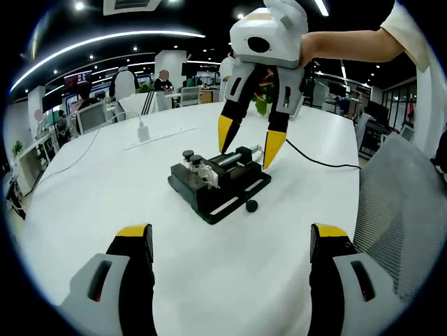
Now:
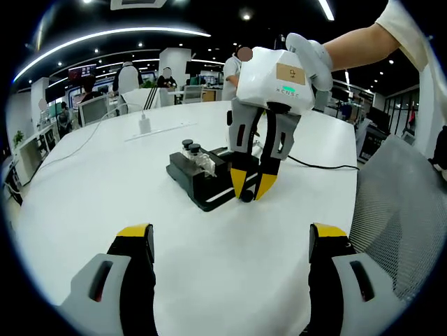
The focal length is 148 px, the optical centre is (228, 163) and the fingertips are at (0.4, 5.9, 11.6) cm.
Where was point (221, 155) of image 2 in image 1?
[223, 164]
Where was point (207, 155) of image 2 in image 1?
[210, 167]
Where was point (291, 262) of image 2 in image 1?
[292, 264]
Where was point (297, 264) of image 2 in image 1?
[299, 268]
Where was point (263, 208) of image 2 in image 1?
[265, 213]
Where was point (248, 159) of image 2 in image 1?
[250, 167]
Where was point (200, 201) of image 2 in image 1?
[204, 214]
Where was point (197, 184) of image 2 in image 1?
[200, 197]
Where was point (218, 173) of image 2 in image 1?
[222, 185]
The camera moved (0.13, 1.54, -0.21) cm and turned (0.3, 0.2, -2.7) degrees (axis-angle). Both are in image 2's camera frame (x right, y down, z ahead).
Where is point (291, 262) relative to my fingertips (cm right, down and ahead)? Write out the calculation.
Same point in image 1: (292, 264)
Lens distortion: too large to triangulate
Depth ~ 12.6 cm
Right of the camera ~ 6.9 cm
Down from the camera ~ 10.9 cm
Offset = (right, down, depth) - fingertips = (6.9, 10.9, 12.6) - (0.4, 5.9, 11.6) = (6.5, 5.0, 1.0) cm
Between the fingers? no
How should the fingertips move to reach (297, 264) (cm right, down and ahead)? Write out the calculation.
Same point in image 1: (299, 268)
Lens distortion: too large to triangulate
Depth ~ 12.2 cm
Right of the camera ~ 7.5 cm
Down from the camera ~ 11.2 cm
Offset = (right, down, depth) - fingertips = (7.5, 11.2, 12.2) - (0.4, 5.9, 11.6) = (7.1, 5.3, 0.6) cm
Between the fingers? no
